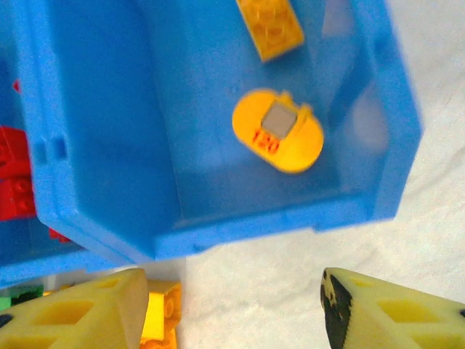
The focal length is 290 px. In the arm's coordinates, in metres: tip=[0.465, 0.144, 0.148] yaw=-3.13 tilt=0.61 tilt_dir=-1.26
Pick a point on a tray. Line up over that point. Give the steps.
Tray: at (254, 225)
Going straight down, the gripper lands at: (268, 241)
Offset right in the picture ≈ -0.002 m
Offset up in the picture ≈ 0.015 m
Picture right, in the arm's axes = (cos(yaw), sin(yaw)) = (cos(-3.13), sin(-3.13)) = (-1.000, -0.012)
Picture up, in the arm's axes = (-sin(yaw), cos(yaw)) = (0.012, -1.000)
Move = offset right × picture right + offset up × picture up = -0.002 × (-1.000, -0.012) + 0.015 × (0.012, -1.000) = (0.002, -0.015) m
Goal = tip + move = (0.465, 0.144) + (0.002, -0.015) = (0.467, 0.129) m
Length of the move = √(0.002² + (-0.015)²) = 0.015 m
Lined up already (within 0.02 m)? 0.015 < 0.02, so yes
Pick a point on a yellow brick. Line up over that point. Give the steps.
Yellow brick: at (270, 25)
Going straight down, the gripper lands at: (268, 241)
Offset right in the picture ≈ 0.010 m
Offset up in the picture ≈ 0.157 m
Picture right, in the arm's axes = (cos(yaw), sin(yaw)) = (cos(-3.13), sin(-3.13)) = (-1.000, -0.012)
Picture up, in the arm's axes = (-sin(yaw), cos(yaw)) = (0.012, -1.000)
Move = offset right × picture right + offset up × picture up = 0.010 × (-1.000, -0.012) + 0.157 × (0.012, -1.000) = (-0.008, -0.157) m
Goal = tip + move = (0.465, 0.144) + (-0.008, -0.157) = (0.457, -0.013) m
Length of the move = √((-0.008)² + (-0.157)²) = 0.157 m
Lined up already (within 0.02 m)? 0.157 ≥ 0.02, so no
